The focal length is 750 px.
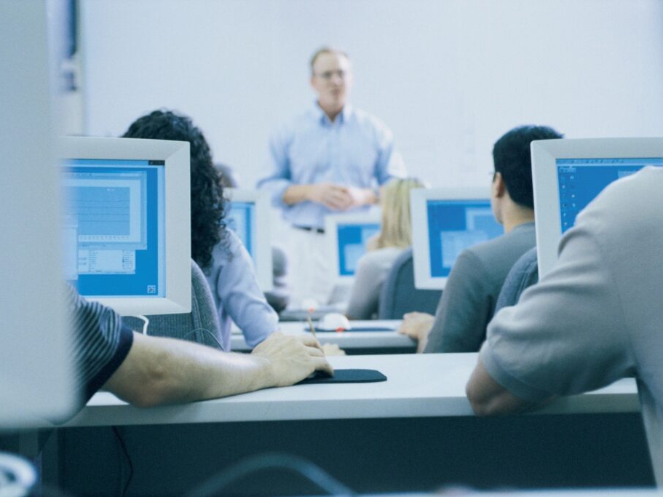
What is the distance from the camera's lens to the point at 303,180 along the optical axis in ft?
17.2

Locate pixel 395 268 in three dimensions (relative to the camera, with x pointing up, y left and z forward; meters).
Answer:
(-0.07, -0.24, 2.82)

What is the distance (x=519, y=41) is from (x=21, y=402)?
6013mm

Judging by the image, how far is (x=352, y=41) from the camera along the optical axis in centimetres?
595

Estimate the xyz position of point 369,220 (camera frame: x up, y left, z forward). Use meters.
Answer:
(0.17, -0.22, 4.36)

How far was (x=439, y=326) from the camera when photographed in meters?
1.98

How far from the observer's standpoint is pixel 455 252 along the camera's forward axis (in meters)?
2.63

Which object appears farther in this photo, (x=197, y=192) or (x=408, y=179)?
(x=408, y=179)

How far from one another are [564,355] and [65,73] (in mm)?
5143

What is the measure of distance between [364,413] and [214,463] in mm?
533

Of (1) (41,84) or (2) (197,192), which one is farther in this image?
(2) (197,192)

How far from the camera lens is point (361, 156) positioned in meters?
5.24

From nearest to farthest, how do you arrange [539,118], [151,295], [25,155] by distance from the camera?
[25,155]
[151,295]
[539,118]

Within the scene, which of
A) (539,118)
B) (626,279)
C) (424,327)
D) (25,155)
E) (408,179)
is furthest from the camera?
(539,118)

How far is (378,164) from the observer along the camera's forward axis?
531 cm

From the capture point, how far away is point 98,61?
19.7 feet

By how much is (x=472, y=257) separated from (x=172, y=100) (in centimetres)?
451

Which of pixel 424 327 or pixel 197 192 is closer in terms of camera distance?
pixel 197 192

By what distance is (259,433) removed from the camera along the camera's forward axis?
148 centimetres

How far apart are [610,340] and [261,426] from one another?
0.80 m

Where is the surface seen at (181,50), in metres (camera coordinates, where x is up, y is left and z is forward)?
(1.59, 1.21, 6.02)

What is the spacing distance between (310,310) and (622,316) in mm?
2412

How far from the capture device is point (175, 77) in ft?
19.7
